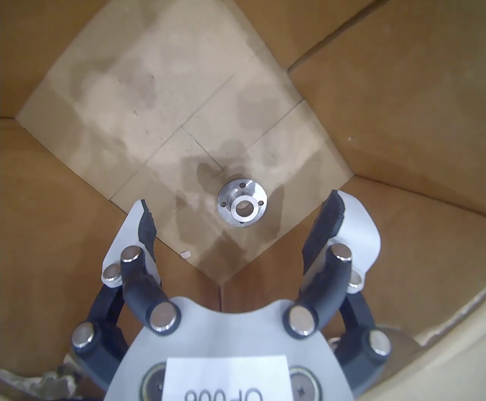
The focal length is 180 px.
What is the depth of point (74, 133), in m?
0.168
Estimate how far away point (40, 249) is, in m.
0.107
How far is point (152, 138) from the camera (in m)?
0.178
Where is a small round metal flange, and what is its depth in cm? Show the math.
Position in the image: (228, 195)
Edges: (219, 213), (264, 191)
Apparent size = √((264 − 219)² + (213 − 191)²) = 50 px
True size ≈ 5.6 cm
Distance from the camera = focal length × true size / apparent size = 180 × 5.6 / 50 = 20.2 cm
